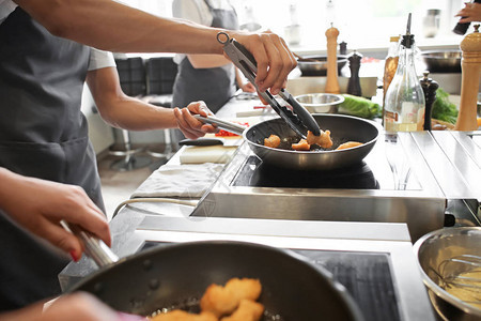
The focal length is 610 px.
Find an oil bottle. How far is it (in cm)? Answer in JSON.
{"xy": [405, 91], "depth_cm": 147.6}
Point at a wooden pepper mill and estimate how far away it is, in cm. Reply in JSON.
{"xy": [331, 61], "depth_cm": 205.6}
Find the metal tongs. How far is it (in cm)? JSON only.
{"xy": [250, 71], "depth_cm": 121.8}
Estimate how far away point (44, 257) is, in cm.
139.5
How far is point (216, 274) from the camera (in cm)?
85.8
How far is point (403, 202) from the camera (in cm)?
109.4
